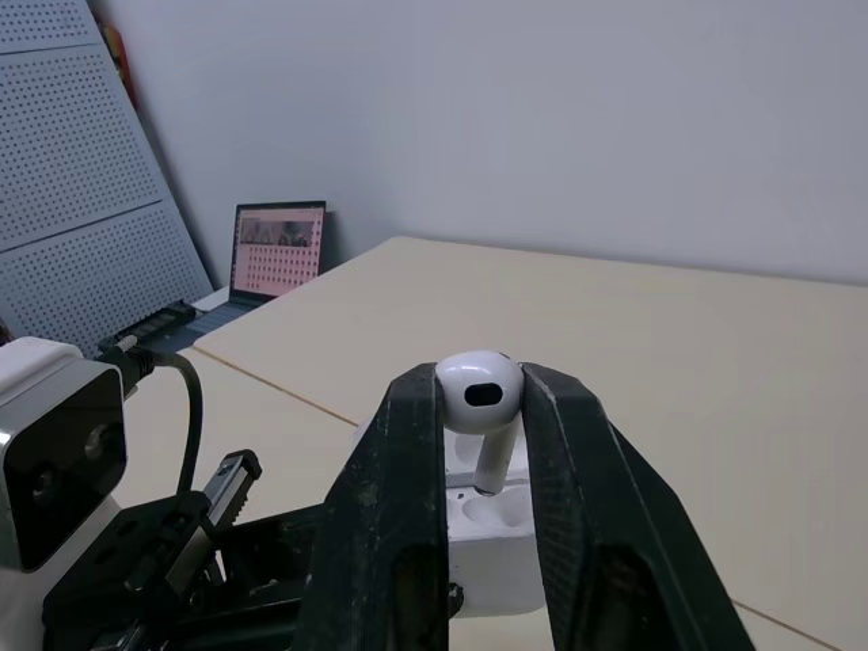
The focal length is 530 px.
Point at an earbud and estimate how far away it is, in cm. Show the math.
Pixel: (480, 380)
Edge pixels: (451, 428), (518, 416)
Apparent size = sqrt((518 - 451)**2 + (428 - 416)**2) = 68 px
True size ~ 1.2 cm
Distance from the camera = focal length * true size / apparent size = 530 * 1.2 / 68 = 9.4 cm
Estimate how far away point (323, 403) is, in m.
0.512
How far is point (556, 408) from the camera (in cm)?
7.7
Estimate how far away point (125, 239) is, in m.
1.223
